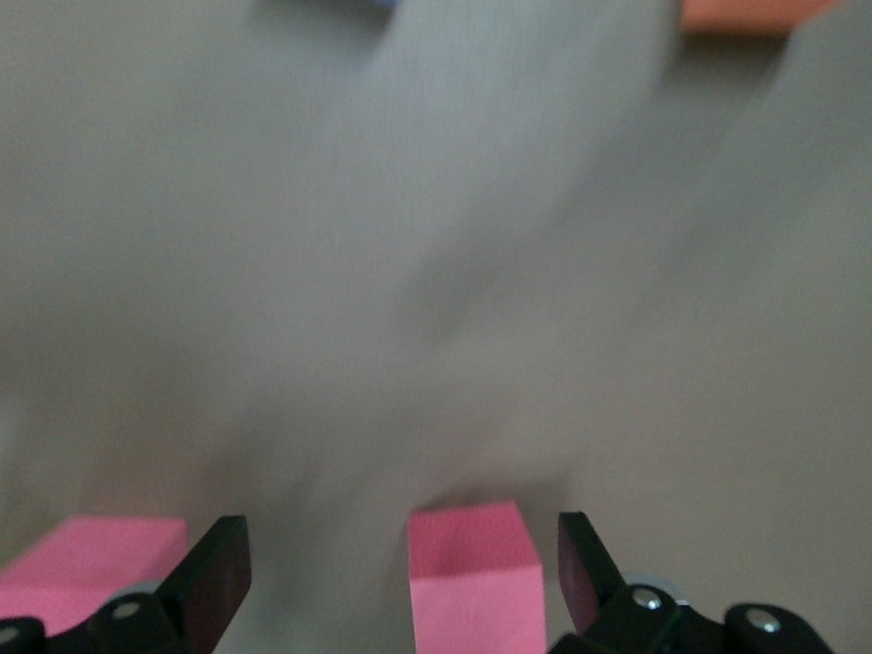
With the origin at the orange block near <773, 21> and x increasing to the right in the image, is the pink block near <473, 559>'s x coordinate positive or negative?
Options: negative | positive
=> negative
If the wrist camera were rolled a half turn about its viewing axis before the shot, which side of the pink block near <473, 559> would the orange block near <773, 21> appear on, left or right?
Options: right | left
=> left
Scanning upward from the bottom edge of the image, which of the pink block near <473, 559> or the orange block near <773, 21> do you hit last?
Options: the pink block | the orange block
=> the orange block
